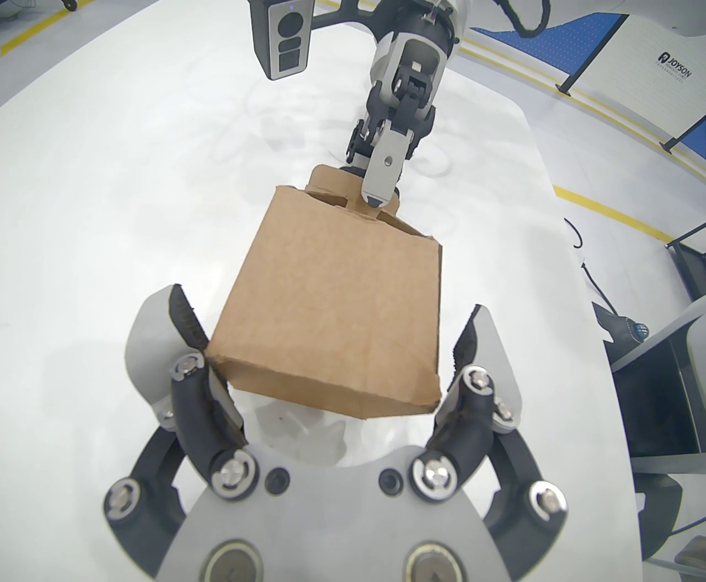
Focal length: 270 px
The surface at <584, 392> has a depth from the camera of 21.6 centimeters.
The actual distance between the surface at <128, 462> and the surface at <75, 348> is close to 7.0 centimeters.
The distance between the lens and the surface at <156, 341> is 7.6 centimeters.
In the comparison between the surface at <550, 96> and the surface at <75, 348>, the closer to the camera is the surface at <75, 348>.
The surface at <604, 233> appears at a camera distance of 140.8 centimeters.
